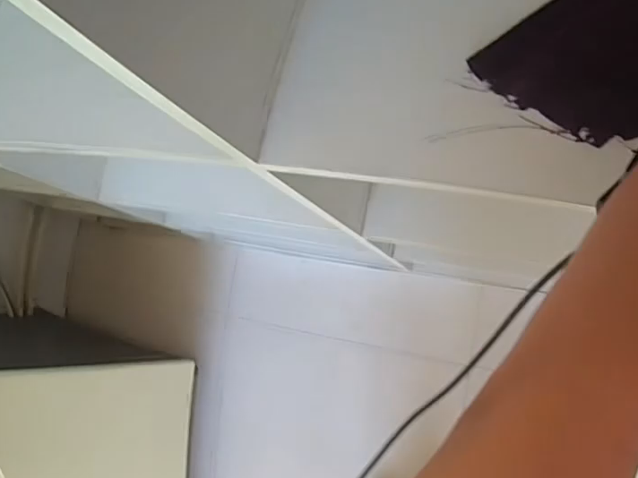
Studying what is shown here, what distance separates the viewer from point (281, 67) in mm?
445

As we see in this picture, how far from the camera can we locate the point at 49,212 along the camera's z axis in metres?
1.29

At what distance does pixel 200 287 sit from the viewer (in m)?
1.26

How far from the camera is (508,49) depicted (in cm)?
37.8

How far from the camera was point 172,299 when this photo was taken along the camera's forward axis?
4.211 feet

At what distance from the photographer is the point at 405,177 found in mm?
393
